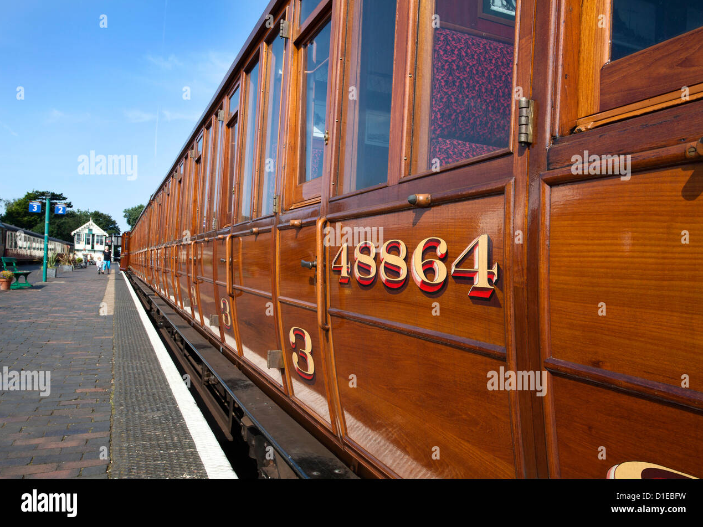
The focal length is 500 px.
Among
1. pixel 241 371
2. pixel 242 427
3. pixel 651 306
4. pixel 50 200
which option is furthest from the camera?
pixel 50 200

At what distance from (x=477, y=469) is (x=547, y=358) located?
483mm

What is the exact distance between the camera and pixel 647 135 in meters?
1.02

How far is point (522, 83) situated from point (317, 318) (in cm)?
156

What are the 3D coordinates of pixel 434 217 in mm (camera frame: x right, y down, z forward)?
(274, -151, 1641)

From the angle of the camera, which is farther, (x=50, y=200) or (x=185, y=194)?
(x=50, y=200)

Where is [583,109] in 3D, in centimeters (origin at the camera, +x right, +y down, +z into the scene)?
(58, -39, 123)

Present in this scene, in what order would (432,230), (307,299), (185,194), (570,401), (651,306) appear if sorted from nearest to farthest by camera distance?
1. (651,306)
2. (570,401)
3. (432,230)
4. (307,299)
5. (185,194)

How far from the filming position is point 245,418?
3.47 metres

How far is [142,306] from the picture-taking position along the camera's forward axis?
13162 mm

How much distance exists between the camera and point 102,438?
3.66 meters

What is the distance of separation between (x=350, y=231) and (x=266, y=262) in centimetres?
127

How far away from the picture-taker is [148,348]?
7219 millimetres

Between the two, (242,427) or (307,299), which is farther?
(242,427)

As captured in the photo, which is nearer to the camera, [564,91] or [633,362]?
[633,362]

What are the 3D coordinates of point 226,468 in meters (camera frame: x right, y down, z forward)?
(-0.76, 1.24, 3.01)

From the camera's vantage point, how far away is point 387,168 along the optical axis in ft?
6.74

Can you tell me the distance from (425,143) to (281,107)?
1676mm

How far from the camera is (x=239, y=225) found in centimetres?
416

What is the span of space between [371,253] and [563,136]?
3.11ft

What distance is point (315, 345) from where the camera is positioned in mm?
2632

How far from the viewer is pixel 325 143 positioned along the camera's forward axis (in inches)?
102

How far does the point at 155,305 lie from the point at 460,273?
9751 millimetres
